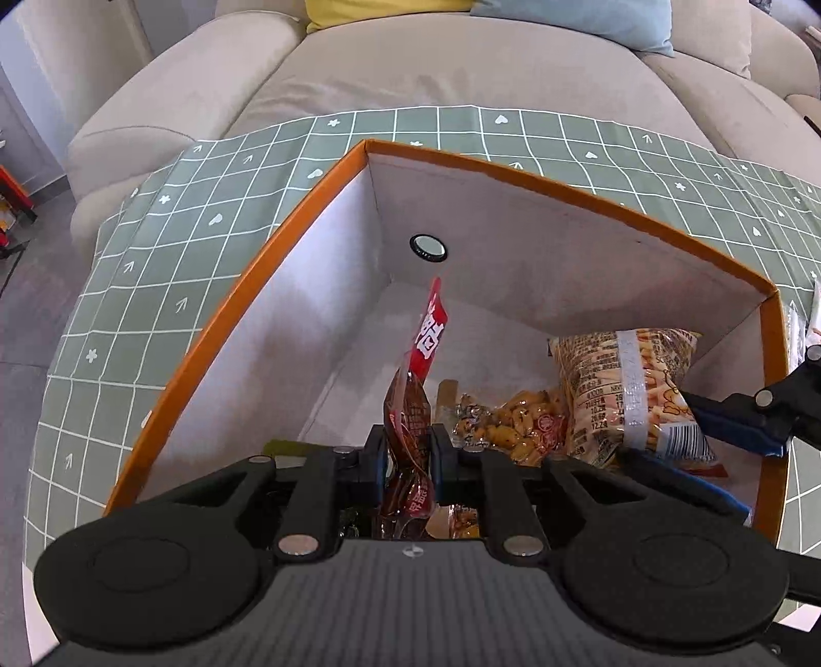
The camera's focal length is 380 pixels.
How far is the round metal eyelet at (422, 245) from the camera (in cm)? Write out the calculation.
Real span ≈ 2.4 cm
Edge pixels: (409, 240), (447, 256)
Span in pixels = √((447 − 409)² + (256 − 240)²) = 41 px
Distance = focal length × real span / span in pixels = 380 × 2.4 / 41 = 22.2 cm
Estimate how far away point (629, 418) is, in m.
0.122
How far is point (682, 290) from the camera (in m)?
0.148
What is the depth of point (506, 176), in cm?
15.1
